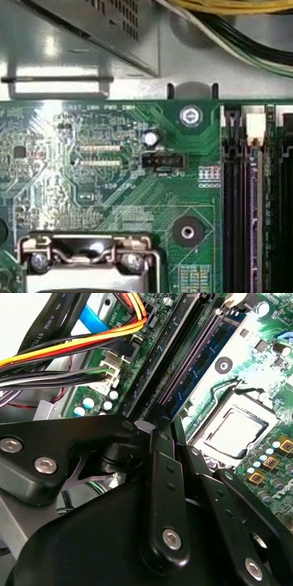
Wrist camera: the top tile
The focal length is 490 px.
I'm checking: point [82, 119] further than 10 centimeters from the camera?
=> Yes
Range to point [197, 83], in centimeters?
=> Point [197, 83] sits about 19 centimeters away.
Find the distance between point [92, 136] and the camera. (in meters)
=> Roughly 0.19 meters.
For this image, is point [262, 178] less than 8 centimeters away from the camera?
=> No
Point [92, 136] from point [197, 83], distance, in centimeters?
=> It's about 4 centimeters.
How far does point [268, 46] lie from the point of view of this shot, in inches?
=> Around 7 inches.
